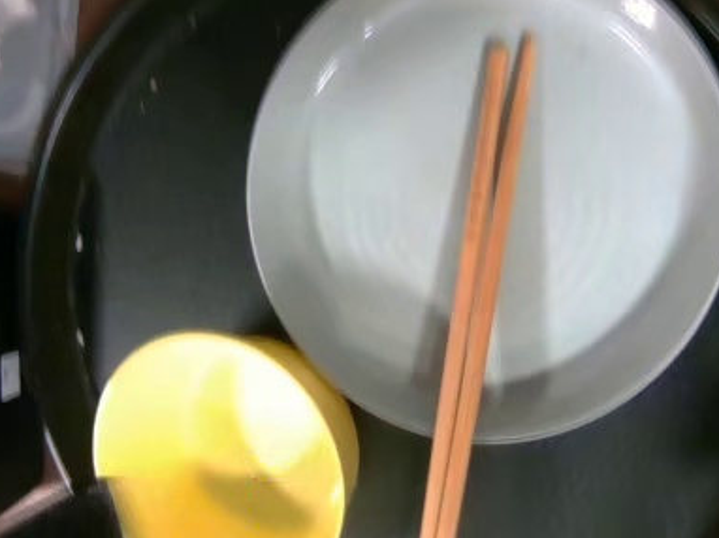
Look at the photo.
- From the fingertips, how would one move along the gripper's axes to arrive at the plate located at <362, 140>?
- Left by 0.8in; up by 0.8in; forward by 7.5in.
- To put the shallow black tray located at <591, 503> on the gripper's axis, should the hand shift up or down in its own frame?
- Down.
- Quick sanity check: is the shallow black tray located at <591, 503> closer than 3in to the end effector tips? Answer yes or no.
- No.
